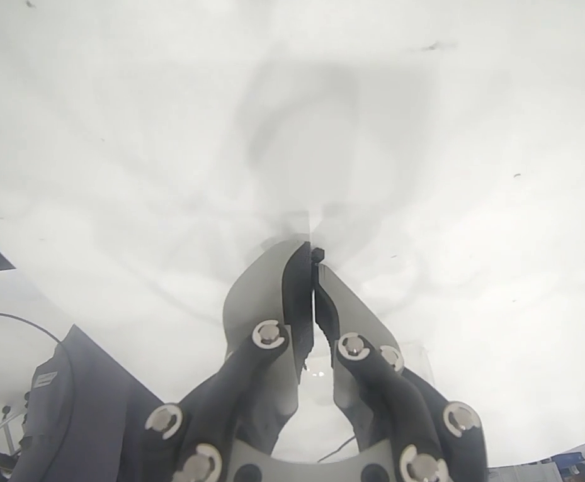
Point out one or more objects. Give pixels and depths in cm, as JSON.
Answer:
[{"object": "small black nub", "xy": [317, 252], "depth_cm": 12.1}]

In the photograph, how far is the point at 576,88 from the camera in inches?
2.95

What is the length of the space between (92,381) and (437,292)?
0.716 meters

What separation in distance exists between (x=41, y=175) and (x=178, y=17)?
0.068 metres

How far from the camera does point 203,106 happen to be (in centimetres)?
8.5

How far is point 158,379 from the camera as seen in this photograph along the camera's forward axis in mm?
211

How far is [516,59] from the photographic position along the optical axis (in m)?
0.072

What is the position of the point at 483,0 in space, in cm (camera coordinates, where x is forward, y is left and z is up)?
(6.5, -4.3, 5.4)

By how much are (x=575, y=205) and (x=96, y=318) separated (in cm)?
22.0

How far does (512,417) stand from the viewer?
28.9 cm

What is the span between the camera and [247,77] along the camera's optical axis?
8.0 centimetres

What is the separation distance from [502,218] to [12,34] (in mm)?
154

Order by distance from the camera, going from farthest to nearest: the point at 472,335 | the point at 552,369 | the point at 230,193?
1. the point at 552,369
2. the point at 472,335
3. the point at 230,193

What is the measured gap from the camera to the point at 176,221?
11.2 centimetres

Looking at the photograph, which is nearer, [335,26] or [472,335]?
[335,26]

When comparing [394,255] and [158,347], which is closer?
[394,255]

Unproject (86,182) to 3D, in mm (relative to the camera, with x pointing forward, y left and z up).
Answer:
(103, 67, 19)

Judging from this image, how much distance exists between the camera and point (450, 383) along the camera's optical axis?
0.710 ft
